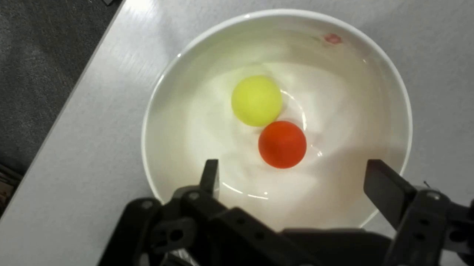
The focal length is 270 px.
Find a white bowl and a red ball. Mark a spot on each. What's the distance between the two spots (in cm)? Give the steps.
White bowl: at (352, 107), depth: about 20.9 cm
Red ball: at (282, 144), depth: about 21.4 cm
Difference across the image: about 6.0 cm
Depth difference = 21.4 - 20.9 = 0.5 cm
Total distance = sqrt(difference across the image^2 + depth difference^2) = sqrt(6.0^2 + 0.5^2) = 6.0 cm
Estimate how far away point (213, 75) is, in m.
0.210
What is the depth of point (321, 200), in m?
0.231
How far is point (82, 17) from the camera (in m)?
0.927
